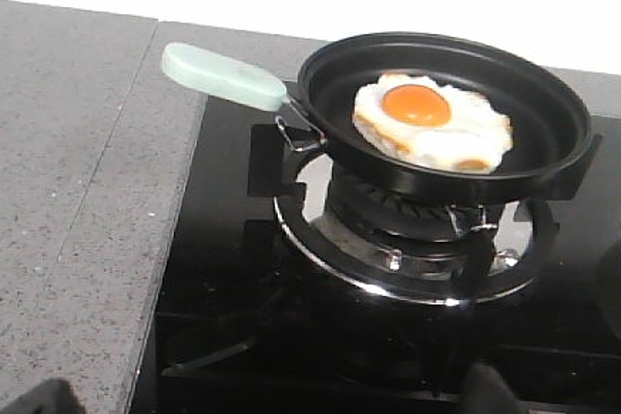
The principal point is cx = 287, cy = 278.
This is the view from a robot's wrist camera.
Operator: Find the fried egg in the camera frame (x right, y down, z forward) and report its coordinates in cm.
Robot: (7.8, -8.7, 39.5)
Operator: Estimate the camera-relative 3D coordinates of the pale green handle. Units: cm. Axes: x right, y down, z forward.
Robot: (-4.2, -9.9, 33.2)
